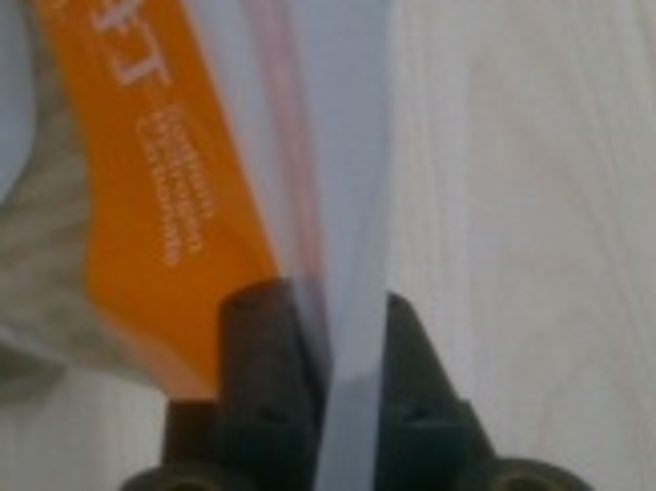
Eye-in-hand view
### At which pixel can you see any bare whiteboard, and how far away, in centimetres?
I don't see any bare whiteboard in this image.

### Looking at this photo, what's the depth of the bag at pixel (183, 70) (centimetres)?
The bag at pixel (183, 70) sits about 9.2 centimeters away.

